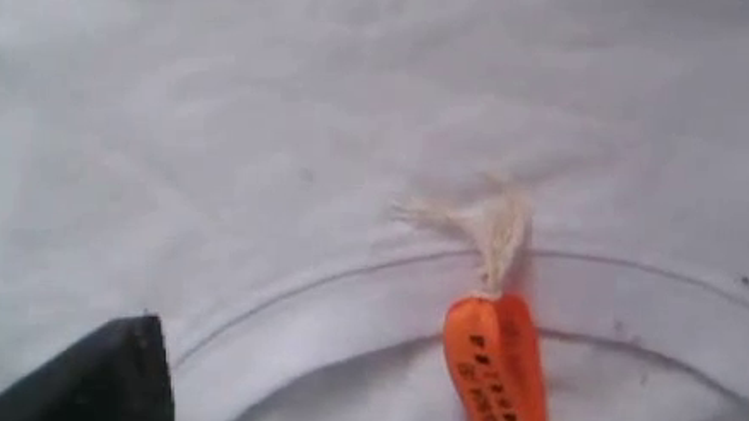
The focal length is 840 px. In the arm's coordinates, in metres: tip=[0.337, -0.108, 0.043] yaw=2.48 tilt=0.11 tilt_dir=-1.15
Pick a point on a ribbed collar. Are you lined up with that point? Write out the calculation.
Ribbed collar: at (325, 290)
Going straight down, the gripper lands at: (508, 218)
Error right in the image ≈ -0.039 m
Error up in the image ≈ -0.019 m
Image right, in the arm's axes = (cos(yaw), sin(yaw)) = (cos(2.48), sin(2.48)) = (-0.789, 0.614)
Image up, in the arm's axes = (-sin(yaw), cos(yaw)) = (-0.614, -0.789)
Move = error right * image right + error up * image up = -0.039 * (-0.789, 0.614) + (-0.019) * (-0.614, -0.789) = (0.042, -0.009) m
New position = tip + move = (0.337, -0.108) + (0.042, -0.009) = (0.379, -0.117) m
Distance to move = sqrt(0.042^2 + (-0.009)^2) = 0.043 m
Lined up (within 0.02 m)? 0.043 >= 0.02, so no
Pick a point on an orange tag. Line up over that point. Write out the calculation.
Orange tag: at (498, 380)
Going straight down, the gripper lands at: (508, 218)
Error right in the image ≈ -0.001 m
Error up in the image ≈ -0.031 m
Image right, in the arm's axes = (cos(yaw), sin(yaw)) = (cos(2.48), sin(2.48)) = (-0.789, 0.614)
Image up, in the arm's axes = (-sin(yaw), cos(yaw)) = (-0.614, -0.789)
Move = error right * image right + error up * image up = -0.001 * (-0.789, 0.614) + (-0.031) * (-0.614, -0.789) = (0.020, 0.024) m
New position = tip + move = (0.337, -0.108) + (0.020, 0.024) = (0.357, -0.084) m
Distance to move = sqrt(0.020^2 + 0.024^2) = 0.031 m
Lined up already (within 0.02 m)? 0.031 >= 0.02, so no
